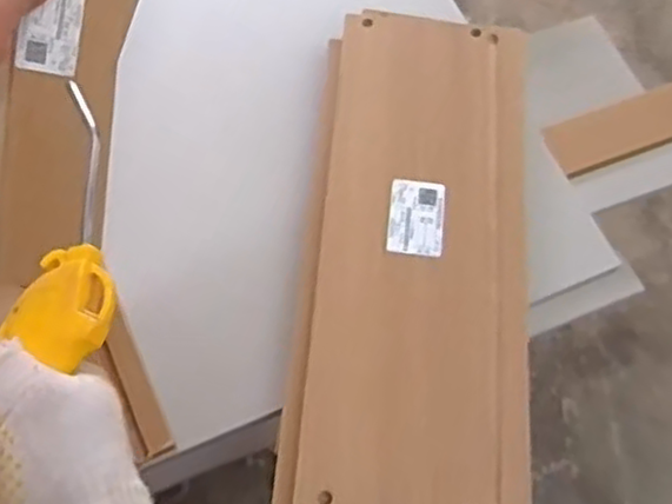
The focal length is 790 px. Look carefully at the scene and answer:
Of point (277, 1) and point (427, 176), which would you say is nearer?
point (427, 176)

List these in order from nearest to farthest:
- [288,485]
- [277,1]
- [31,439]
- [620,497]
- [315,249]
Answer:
1. [31,439]
2. [288,485]
3. [315,249]
4. [277,1]
5. [620,497]

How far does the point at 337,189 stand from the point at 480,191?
10.9cm

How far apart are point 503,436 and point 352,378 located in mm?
105

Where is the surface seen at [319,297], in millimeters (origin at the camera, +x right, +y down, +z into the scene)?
(-12, 32, 562)

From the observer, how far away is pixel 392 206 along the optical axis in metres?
0.592

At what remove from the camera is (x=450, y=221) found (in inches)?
23.21

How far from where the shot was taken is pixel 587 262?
640mm

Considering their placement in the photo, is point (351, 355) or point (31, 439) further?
point (351, 355)

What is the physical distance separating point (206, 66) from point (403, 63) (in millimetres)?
203

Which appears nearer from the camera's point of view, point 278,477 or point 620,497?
point 278,477

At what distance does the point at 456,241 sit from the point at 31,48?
324 mm

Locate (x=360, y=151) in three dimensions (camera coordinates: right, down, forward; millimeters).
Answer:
(19, -78, 608)

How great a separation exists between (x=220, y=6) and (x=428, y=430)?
45.5 centimetres

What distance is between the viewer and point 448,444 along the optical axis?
525 millimetres

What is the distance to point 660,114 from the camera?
0.706 meters

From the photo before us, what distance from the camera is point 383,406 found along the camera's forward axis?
533mm

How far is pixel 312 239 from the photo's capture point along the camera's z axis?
590 mm

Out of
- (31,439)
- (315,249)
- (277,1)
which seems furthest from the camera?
(277,1)

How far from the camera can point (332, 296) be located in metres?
0.563

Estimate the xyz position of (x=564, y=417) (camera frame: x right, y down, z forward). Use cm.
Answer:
(25.8, 18.6, 91.4)

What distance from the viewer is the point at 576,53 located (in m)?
0.877
